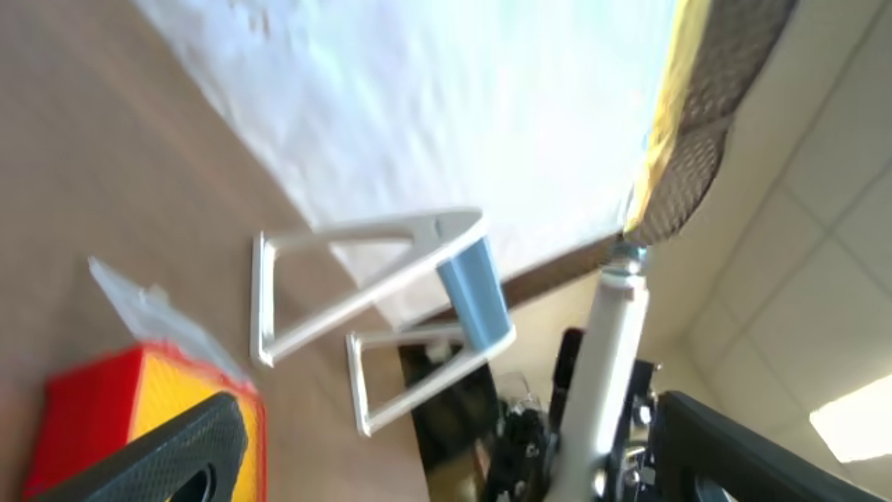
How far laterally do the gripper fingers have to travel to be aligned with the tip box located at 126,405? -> left: 0.166 m
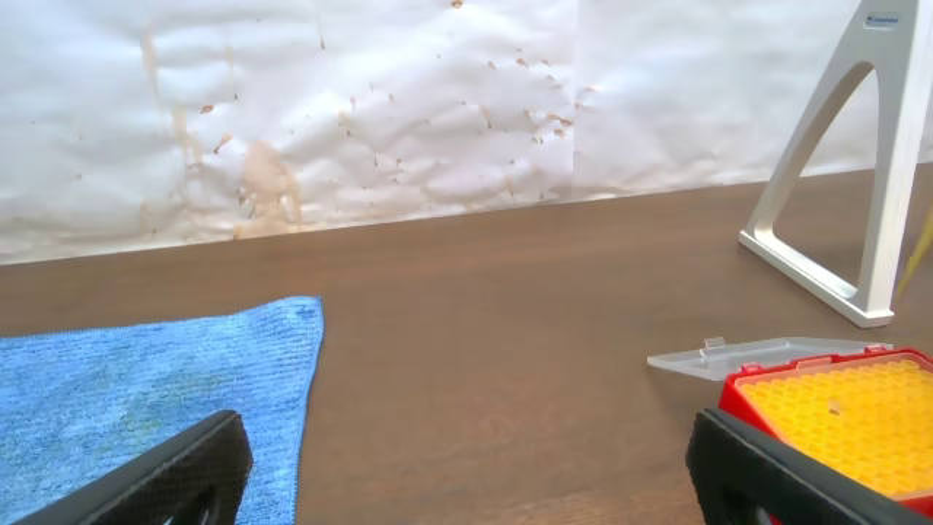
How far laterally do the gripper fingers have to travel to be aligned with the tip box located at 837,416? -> right: 0.188 m
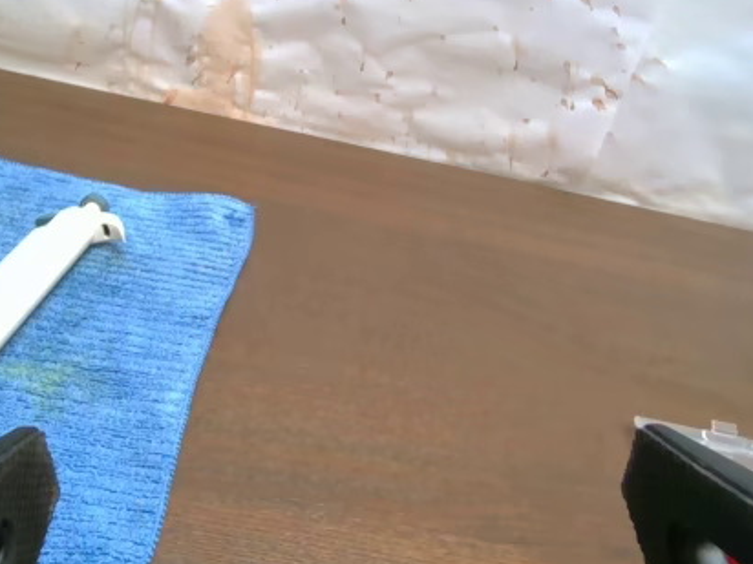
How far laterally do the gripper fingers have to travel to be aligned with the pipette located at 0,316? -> left: 0.181 m
